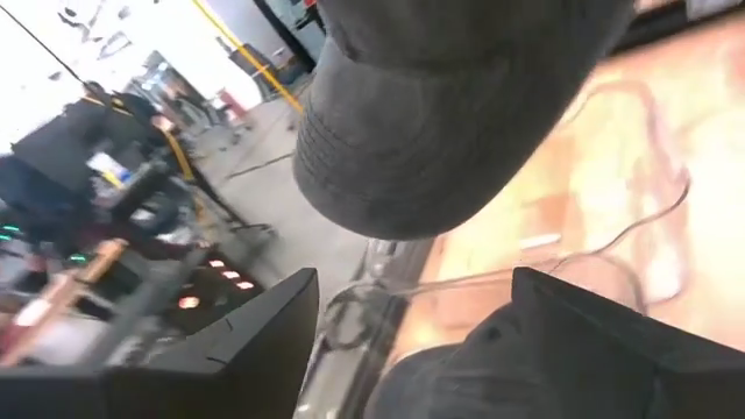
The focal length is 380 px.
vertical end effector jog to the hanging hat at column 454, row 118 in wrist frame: 1.6 inches up
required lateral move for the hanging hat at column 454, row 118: right
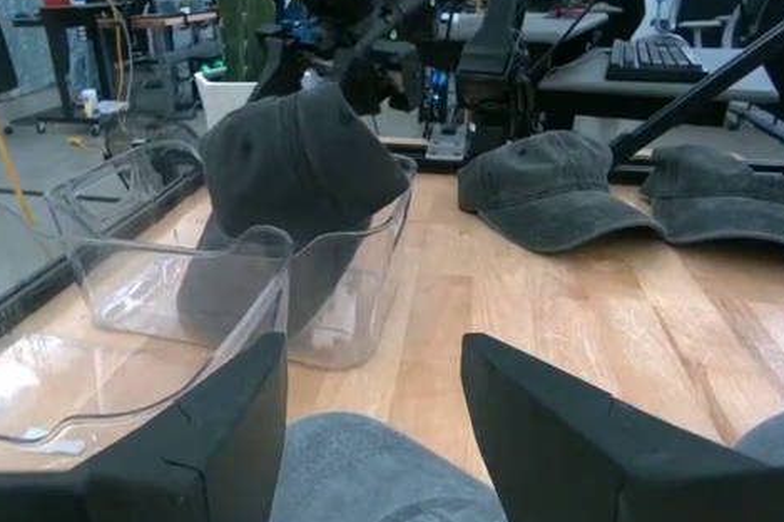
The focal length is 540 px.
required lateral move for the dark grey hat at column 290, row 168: left
